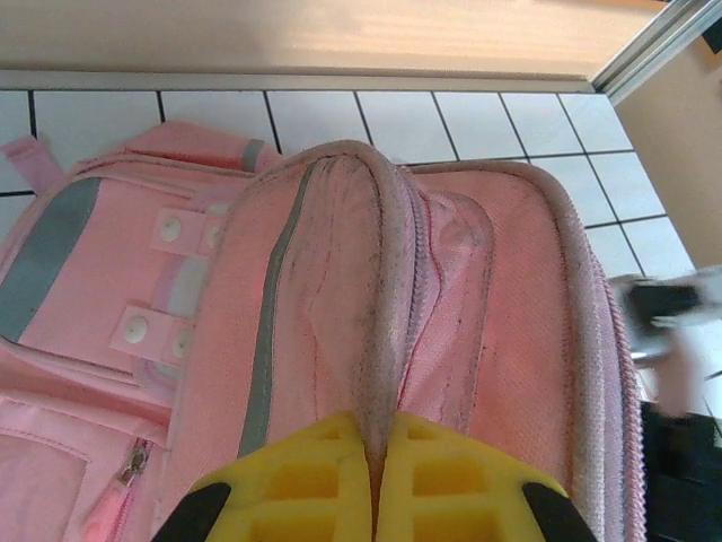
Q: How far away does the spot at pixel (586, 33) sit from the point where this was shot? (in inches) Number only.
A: 22.4
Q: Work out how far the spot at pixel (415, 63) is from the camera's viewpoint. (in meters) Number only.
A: 0.530
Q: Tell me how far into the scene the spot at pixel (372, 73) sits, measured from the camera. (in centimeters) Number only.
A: 51.4
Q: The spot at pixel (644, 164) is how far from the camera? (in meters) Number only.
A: 0.657
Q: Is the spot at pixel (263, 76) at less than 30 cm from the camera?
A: no
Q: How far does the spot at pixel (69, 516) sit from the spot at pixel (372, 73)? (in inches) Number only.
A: 19.3
